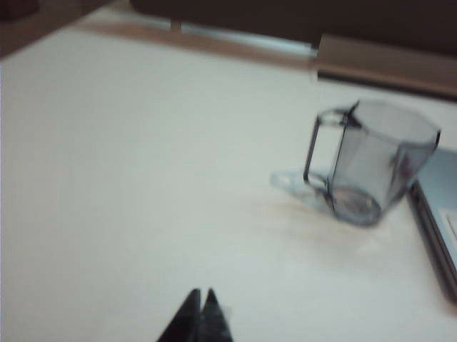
To line the gripper up with the laptop seen at 432,195, it needs to move 220 mm right.
Along the gripper's pointing direction, the laptop seen at 432,195 lies ahead of the fingertips by 233 mm.
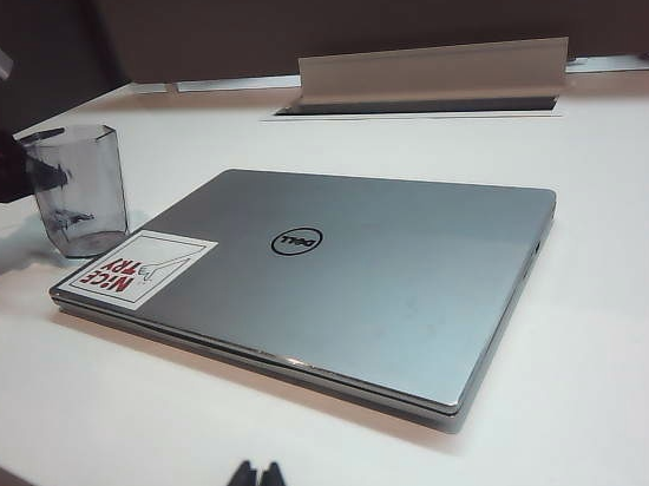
To line the gripper up with the laptop seen at 360,289, it needs to move 36 mm right.
Along the gripper's pointing direction, the laptop seen at 360,289 lies ahead of the fingertips by 225 mm.
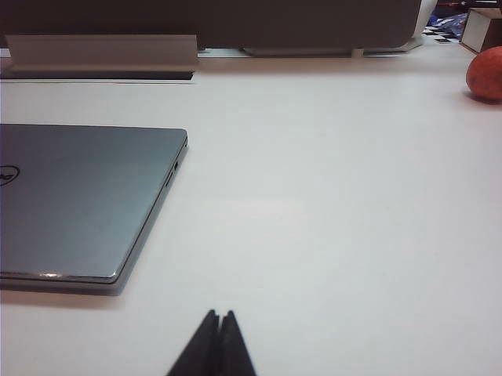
To line the gripper up with the laptop seen at 84,188, it needs to move 154 mm left.
Along the gripper's pointing direction, the laptop seen at 84,188 lies ahead of the fingertips by 216 mm.
